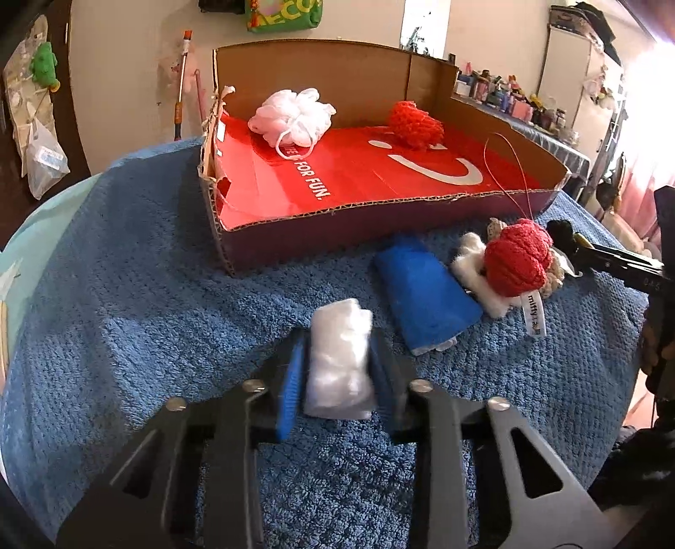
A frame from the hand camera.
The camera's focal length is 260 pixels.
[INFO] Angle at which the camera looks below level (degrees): 48
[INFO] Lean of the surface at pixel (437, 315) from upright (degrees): 79
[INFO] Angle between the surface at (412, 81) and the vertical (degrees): 3
